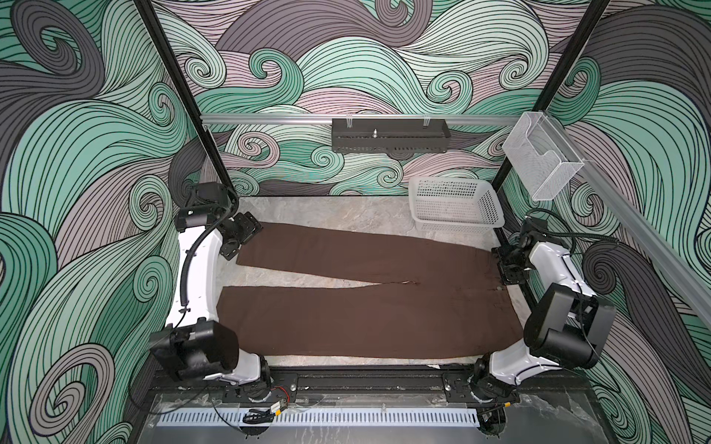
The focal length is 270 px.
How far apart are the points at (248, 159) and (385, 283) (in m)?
0.758
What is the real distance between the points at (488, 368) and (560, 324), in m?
0.272
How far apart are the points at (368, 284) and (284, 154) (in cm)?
62.4
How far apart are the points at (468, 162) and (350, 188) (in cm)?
52.9
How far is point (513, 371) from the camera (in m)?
0.576
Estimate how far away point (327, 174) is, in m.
1.199
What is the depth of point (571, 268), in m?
0.534
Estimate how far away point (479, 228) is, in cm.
105.1
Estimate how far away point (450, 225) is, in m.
1.050
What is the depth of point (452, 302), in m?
0.913
